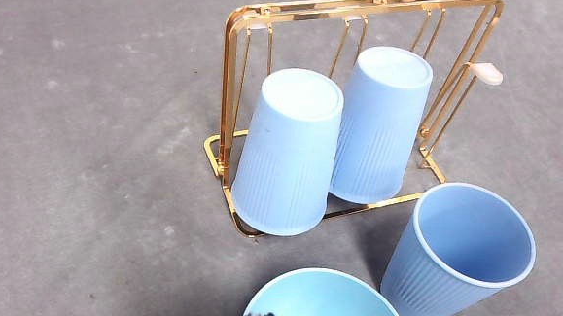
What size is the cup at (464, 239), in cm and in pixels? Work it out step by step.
True size ≈ 11.6 cm
Edge pixels: (381, 280), (519, 213)
Size in the image = √((519 - 381)² + (280 - 213)²) = 153 px
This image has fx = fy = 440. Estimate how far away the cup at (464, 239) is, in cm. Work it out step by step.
Depth = focal length × true size / size in the image = 440 × 11.6 / 153 = 33.4 cm
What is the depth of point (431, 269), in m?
0.299
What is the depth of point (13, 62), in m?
0.501
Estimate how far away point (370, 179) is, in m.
0.367
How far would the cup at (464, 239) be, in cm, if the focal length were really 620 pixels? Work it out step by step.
Depth = focal length × true size / size in the image = 620 × 11.6 / 153 = 47.0 cm
